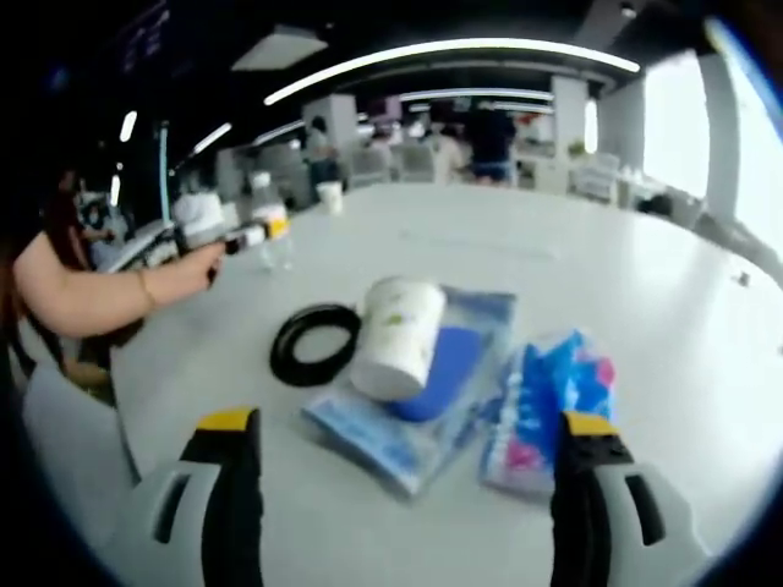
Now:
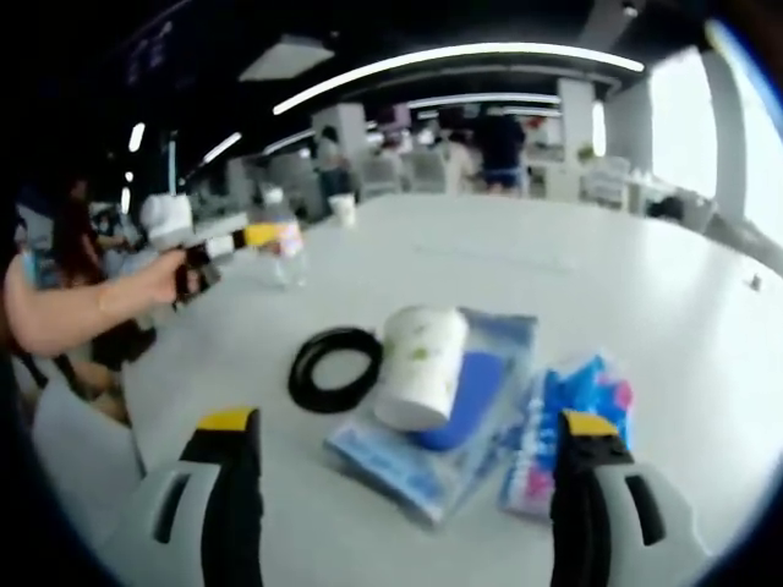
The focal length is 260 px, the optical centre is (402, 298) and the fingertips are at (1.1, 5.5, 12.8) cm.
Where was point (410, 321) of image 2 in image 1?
[387, 290]
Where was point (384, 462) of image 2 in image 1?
[360, 431]
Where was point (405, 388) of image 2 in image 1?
[380, 353]
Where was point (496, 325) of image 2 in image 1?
[475, 302]
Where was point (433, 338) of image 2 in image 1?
[409, 306]
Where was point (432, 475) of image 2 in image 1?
[409, 444]
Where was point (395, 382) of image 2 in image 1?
[370, 347]
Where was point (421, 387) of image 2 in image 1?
[395, 351]
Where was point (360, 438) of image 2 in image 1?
[337, 407]
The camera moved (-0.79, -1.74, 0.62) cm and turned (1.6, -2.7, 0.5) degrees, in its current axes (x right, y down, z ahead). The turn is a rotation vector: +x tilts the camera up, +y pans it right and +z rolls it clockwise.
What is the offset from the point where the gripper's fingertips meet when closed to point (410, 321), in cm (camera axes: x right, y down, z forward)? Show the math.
Same point in image 1: (387, 290)
Lens distortion: small
With the camera's turn undone = (387, 290) rotated by (-1.6, 2.7, -0.5) degrees = (399, 297)
Parallax in y = 297 − 321 = -24 px
Pixels from centre = 297 − 298 = -1 px
Depth = (focal length × move down − pixels from centre × move ahead) ÷ parallax = (260 × (-1.74) − (-1) × 0.62) ÷ (-24) = (-452.4 − (-0.62)) ÷ (-24) = -451.78 ÷ (-24) = 18.8 cm
Right of the camera = (x − centre x) × depth ÷ focal length = (410 − 402) × 18.8 ÷ 260 = 0.6 cm
Down from the camera = (y − centre y) × depth ÷ focal length = (321 − 298) × 18.8 ÷ 260 = 1.7 cm
Offset = (right, down, depth) − fingertips = (0.6, 1.7, 18.8) − (1.1, 5.5, 12.8) = (-0.5, -3.8, 6.0) cm
If I closed now, would that point be between the fingertips? no
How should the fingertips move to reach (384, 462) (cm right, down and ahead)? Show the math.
Same point in image 1: (360, 431)
Lens distortion: too large to triangulate
Depth ≈ 15.7 cm
Right of the camera ≈ -1.3 cm
Down from the camera ≈ 11.6 cm
Offset = (right, down, depth) − fingertips = (-1.3, 11.6, 15.7) − (1.1, 5.5, 12.8) = (-2.4, 6.1, 2.9) cm
If I closed now, would that point be between the fingertips? no
